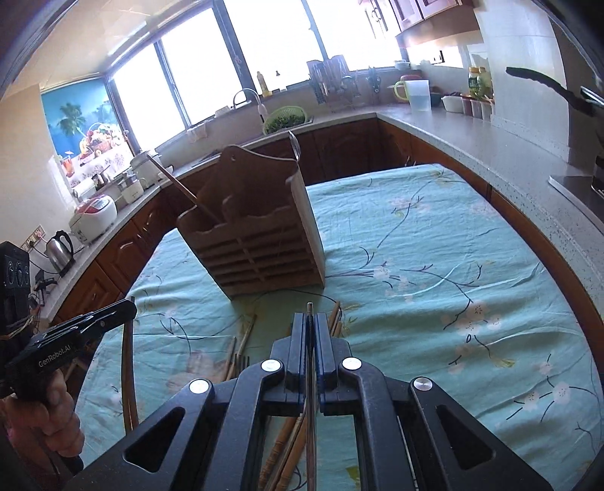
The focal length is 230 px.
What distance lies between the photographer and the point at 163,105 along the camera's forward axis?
4.575 ft

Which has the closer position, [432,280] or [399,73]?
[432,280]

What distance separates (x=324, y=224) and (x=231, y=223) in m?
0.182

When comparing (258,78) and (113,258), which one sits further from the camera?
(258,78)

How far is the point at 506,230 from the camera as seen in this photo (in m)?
0.233

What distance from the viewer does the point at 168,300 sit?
33.5cm

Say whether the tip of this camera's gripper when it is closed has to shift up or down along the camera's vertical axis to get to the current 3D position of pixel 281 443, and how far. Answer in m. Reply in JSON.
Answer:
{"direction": "down", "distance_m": 0.114}

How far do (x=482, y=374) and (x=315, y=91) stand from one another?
1.505m

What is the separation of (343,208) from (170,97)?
2012mm

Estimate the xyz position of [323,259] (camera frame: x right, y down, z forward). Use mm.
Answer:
(22, 1, 296)

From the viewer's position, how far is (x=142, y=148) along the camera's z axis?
5.301ft

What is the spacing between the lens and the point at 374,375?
0.069m

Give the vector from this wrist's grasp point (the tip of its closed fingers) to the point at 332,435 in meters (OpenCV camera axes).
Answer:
(0.019, 0.101, 0.013)

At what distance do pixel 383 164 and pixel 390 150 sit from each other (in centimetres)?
17.3

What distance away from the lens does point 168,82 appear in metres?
1.249

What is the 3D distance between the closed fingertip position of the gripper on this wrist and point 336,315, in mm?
110

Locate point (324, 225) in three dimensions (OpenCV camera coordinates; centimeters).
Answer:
(2.7, -5.2, 36.4)

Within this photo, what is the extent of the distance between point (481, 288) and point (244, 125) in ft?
5.638

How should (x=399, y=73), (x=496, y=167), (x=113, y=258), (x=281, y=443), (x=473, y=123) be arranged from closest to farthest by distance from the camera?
(x=281, y=443) < (x=496, y=167) < (x=473, y=123) < (x=113, y=258) < (x=399, y=73)

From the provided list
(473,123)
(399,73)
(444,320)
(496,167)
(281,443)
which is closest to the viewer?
(281,443)

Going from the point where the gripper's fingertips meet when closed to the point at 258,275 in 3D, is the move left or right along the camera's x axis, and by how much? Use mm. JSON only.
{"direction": "left", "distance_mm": 56}

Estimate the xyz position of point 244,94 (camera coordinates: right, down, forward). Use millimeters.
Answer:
(-457, -1195, 1346)

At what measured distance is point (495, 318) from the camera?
0.162 m

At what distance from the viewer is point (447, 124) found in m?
0.526

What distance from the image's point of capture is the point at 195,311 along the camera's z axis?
0.298m

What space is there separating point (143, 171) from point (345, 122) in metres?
1.421
